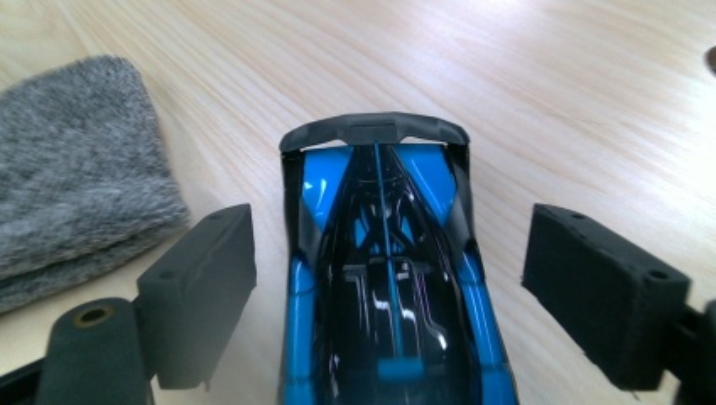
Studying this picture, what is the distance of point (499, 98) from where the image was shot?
191mm

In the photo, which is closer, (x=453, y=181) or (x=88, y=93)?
(x=453, y=181)

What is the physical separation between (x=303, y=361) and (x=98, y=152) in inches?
4.77

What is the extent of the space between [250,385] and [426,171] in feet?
0.305

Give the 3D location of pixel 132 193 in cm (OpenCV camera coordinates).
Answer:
(-8.2, -0.3, 13.3)

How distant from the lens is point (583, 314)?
75mm

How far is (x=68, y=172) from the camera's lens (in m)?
0.143

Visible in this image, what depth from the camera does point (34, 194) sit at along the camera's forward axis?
137 millimetres

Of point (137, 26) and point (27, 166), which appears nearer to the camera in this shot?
point (27, 166)

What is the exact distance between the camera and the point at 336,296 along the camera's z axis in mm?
106

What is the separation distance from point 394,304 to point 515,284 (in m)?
0.062

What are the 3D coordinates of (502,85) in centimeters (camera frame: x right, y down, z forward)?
(7.8, -6.3, 19.7)

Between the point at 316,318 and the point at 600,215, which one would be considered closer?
the point at 316,318

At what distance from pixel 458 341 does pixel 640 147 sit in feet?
0.481

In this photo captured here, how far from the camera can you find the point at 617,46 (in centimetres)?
21.6

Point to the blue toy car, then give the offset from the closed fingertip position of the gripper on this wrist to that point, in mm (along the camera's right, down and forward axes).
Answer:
(389, 279), offset (0, 16, -7)

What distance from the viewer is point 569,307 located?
0.079 m

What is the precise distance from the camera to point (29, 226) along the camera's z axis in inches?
4.99
